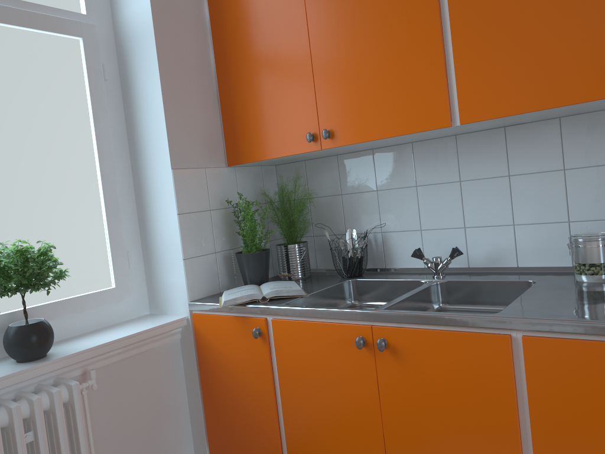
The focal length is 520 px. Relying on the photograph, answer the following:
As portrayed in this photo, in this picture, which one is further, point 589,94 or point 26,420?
point 26,420

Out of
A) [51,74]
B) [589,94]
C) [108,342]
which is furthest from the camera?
[51,74]

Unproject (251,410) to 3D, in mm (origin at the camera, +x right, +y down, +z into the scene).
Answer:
(-135, 722, 1998)

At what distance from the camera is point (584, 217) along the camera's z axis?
6.01ft

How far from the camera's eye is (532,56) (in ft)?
5.10

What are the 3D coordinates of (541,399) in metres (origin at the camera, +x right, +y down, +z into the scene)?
(0.65, 0.46, 1.34)

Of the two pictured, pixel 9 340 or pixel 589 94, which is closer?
pixel 589 94

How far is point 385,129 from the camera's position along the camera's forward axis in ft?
6.14

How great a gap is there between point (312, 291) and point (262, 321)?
0.26 meters

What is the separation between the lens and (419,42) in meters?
1.76

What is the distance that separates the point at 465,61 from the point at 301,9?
702 millimetres

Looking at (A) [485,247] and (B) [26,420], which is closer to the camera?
(B) [26,420]

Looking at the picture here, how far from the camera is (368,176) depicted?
2.34m

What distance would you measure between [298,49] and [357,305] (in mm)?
1077

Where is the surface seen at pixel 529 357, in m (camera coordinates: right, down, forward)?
(0.63, 0.35, 1.35)

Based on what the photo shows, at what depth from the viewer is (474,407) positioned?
1.46 m

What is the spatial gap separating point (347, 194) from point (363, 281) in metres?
0.43

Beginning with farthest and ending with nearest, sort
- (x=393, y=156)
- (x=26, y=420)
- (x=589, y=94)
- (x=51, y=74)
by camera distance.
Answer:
(x=393, y=156) > (x=51, y=74) > (x=26, y=420) > (x=589, y=94)

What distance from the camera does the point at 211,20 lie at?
2332 millimetres

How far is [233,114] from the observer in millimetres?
2312

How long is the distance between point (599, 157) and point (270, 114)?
4.01ft

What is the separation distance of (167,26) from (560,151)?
5.24 ft

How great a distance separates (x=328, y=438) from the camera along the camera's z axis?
1.78 m
